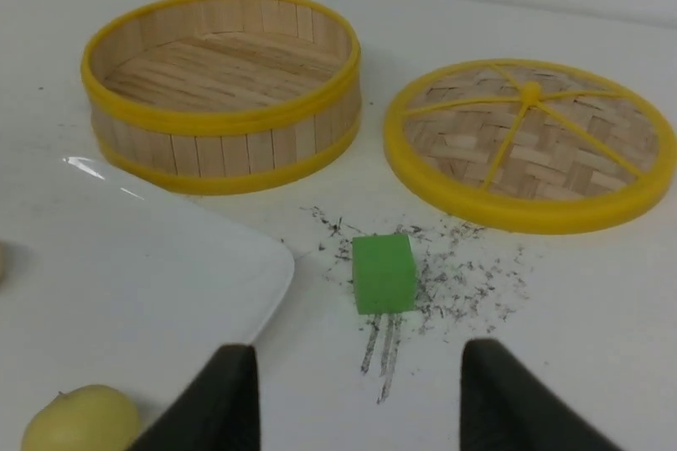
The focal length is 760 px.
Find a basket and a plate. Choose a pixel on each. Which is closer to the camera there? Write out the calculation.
Basket: pixel (220, 71), depth ≈ 65.0 cm
Plate: pixel (146, 282), depth ≈ 47.9 cm
Comparison: 47.9 < 65.0
Closer: plate
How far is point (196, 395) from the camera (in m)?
0.098
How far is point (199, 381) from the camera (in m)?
0.100
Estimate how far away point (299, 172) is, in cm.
57.0
